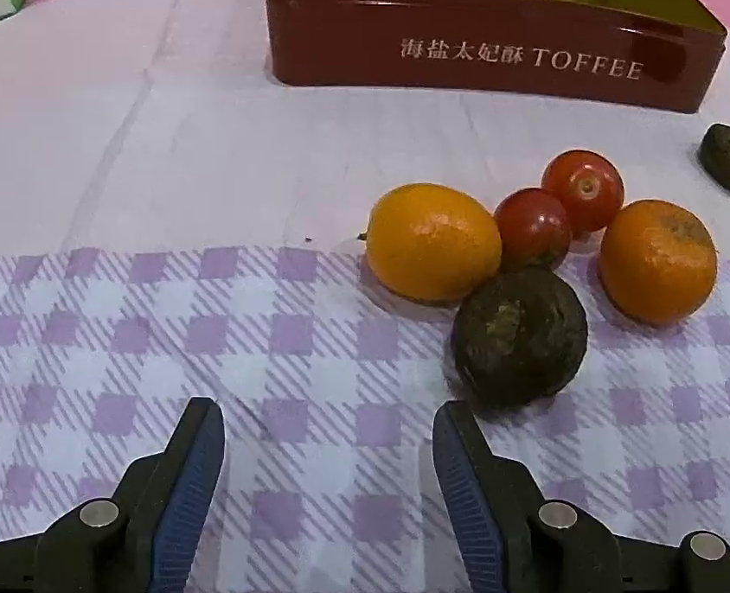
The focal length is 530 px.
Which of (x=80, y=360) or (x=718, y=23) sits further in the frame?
(x=718, y=23)

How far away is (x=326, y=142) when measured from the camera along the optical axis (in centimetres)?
20.5

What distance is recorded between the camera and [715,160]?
0.201m

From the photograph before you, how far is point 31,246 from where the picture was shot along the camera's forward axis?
0.170 meters

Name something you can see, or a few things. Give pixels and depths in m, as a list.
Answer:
- dark brown fruit (516, 336): 0.133 m
- red toffee tin (496, 51): 0.213 m

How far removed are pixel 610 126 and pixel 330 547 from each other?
0.213 meters

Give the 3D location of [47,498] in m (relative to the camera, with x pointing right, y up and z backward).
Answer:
(-0.087, -0.058, -0.122)

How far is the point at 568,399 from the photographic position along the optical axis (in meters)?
0.146

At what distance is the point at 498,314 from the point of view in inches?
5.41

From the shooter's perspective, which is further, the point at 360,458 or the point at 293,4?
the point at 293,4

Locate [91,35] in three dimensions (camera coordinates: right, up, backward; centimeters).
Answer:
(-16.2, 15.6, -26.0)

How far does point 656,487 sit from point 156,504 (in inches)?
5.17

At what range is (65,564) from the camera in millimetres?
62

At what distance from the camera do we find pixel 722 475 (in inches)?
5.22

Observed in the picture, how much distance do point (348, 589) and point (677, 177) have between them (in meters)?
0.210

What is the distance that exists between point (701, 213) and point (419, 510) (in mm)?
171

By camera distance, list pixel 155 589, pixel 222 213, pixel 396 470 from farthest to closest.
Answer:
pixel 222 213
pixel 396 470
pixel 155 589

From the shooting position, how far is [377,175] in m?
0.195
